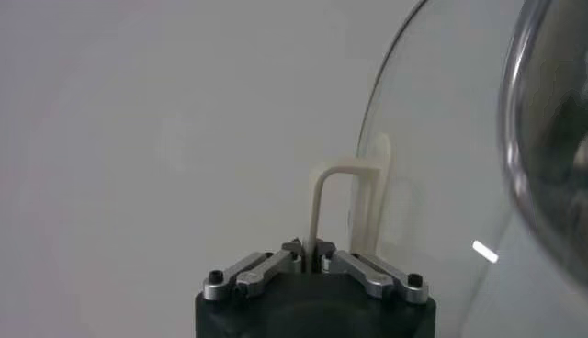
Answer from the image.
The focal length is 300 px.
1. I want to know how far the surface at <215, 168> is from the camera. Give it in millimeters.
~472 millimeters
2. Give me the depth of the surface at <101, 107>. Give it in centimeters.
~46.2 centimeters
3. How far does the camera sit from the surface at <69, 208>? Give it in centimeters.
~48.4 centimeters
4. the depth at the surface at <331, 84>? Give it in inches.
~17.9 inches
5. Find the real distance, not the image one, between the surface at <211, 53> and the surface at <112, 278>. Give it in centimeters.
~40.5 centimeters
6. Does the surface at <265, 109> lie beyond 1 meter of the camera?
no
